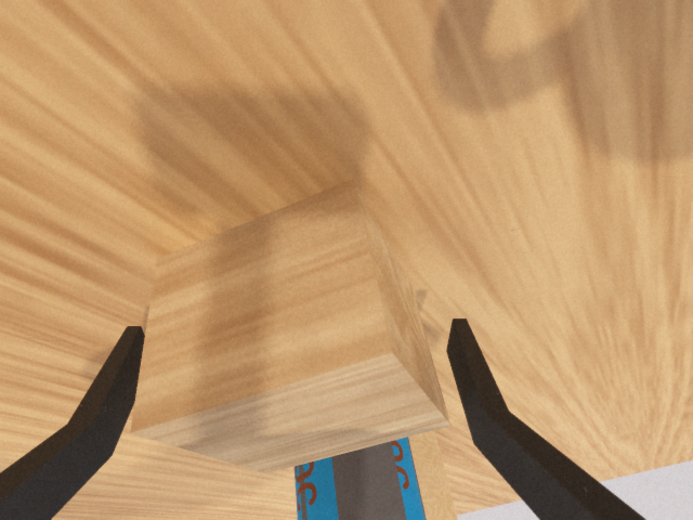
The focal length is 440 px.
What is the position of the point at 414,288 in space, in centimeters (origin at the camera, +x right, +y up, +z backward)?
(2.4, -1.0, -15.4)

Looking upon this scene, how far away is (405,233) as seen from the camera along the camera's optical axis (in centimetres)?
13.0

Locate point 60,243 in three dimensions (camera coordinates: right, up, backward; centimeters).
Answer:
(-7.4, 0.4, -11.3)

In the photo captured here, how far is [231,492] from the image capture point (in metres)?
0.358

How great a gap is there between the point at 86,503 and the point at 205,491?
82 mm

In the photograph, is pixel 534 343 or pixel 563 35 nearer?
pixel 563 35

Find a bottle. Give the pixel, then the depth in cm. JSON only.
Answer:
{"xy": [361, 485], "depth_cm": 16.5}

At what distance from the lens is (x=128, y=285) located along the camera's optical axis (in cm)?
13.1

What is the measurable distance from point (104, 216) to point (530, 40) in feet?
0.339

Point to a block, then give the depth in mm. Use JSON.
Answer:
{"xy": [287, 341], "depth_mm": 91}

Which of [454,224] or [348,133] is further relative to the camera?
[454,224]

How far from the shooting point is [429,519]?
240mm

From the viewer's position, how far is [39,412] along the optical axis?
190mm

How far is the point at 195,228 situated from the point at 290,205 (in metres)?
0.026

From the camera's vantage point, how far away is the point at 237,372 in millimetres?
92

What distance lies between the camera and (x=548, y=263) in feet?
0.505

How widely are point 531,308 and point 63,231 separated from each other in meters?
0.163

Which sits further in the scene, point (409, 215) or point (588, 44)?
point (409, 215)

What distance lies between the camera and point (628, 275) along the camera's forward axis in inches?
6.64
